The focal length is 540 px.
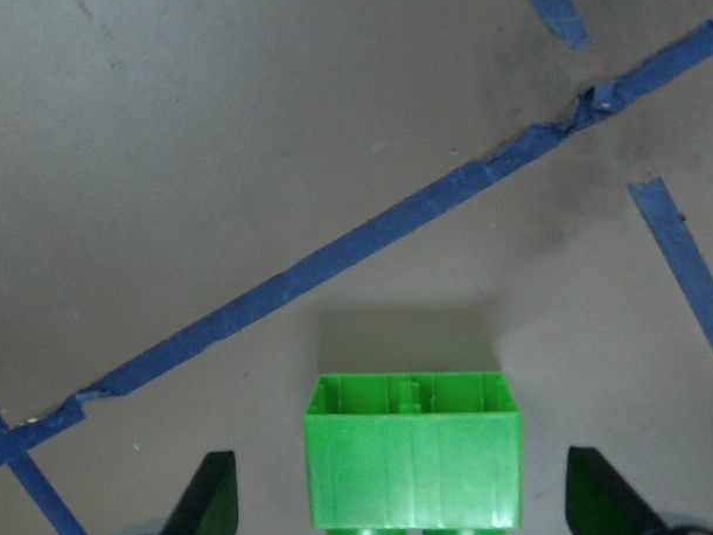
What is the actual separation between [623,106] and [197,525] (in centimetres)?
16.1

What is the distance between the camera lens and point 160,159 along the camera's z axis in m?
0.179

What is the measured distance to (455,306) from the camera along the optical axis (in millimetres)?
180

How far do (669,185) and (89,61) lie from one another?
188 millimetres

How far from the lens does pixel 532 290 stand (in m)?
0.177

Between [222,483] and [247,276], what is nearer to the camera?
[222,483]

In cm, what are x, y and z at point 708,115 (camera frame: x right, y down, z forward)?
(10.6, -4.6, 16.3)

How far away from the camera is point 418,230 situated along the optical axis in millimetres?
176

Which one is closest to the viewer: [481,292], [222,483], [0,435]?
[222,483]

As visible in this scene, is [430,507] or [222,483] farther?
[430,507]

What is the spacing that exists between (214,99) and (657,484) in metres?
0.197

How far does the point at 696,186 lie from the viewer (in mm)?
167

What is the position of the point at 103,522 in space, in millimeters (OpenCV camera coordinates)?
(-96, 97, 206)

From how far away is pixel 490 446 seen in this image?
153 millimetres

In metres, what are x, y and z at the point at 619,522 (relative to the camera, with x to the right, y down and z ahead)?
(0.056, 0.054, 0.115)

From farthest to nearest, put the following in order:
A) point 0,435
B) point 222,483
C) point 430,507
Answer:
point 0,435 → point 430,507 → point 222,483

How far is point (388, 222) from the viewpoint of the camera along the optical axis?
0.579ft

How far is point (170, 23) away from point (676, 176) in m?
0.164

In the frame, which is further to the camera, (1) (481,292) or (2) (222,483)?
(1) (481,292)

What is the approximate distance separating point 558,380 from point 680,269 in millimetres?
52

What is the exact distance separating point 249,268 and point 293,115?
5.2cm

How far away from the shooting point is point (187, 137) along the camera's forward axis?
17.7cm

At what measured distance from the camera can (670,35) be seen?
15.9 cm
